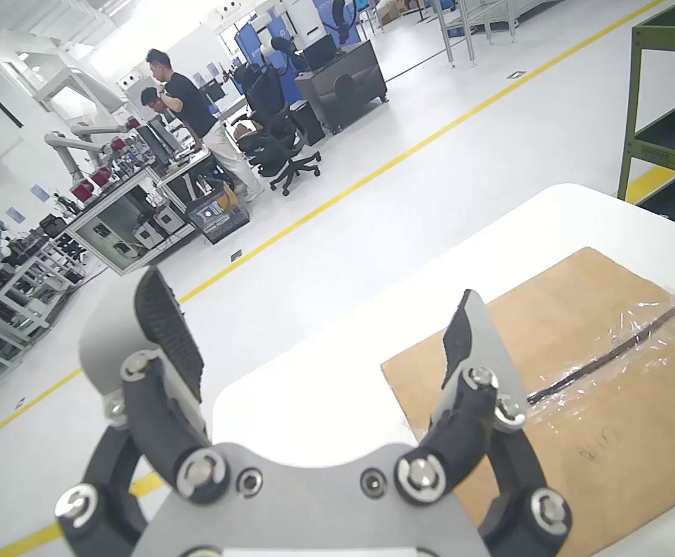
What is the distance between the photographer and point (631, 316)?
0.28m

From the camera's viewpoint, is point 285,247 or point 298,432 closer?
point 298,432

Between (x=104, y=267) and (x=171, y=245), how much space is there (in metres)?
1.35

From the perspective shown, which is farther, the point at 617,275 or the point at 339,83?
the point at 339,83

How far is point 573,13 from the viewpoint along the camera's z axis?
2.61 metres

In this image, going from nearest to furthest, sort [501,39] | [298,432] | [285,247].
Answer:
1. [298,432]
2. [285,247]
3. [501,39]

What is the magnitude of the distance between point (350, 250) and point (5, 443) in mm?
3217

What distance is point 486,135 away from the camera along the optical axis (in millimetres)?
1946

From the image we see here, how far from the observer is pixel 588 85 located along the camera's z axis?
1.83 meters

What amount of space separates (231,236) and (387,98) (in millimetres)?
2240

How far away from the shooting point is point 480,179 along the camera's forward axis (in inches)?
66.60

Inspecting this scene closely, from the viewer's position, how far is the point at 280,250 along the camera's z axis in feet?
6.71

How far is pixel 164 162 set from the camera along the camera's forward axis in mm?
2725

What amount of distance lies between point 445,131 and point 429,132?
13.4 cm

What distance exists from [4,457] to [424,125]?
4.28 metres

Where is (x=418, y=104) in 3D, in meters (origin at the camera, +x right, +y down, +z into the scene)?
(0.745, -1.596, 2.688)

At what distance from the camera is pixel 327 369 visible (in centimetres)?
55.6

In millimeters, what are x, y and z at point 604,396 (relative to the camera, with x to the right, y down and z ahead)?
(236, 104, 258)

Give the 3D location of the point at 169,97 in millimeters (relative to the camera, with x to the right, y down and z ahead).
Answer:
(-1454, -1579, 2355)

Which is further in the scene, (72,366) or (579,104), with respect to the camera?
(72,366)

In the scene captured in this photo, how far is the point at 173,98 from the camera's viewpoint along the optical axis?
2.35 meters

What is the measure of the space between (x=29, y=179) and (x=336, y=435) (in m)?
6.22

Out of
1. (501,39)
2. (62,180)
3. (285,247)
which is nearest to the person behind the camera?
(285,247)
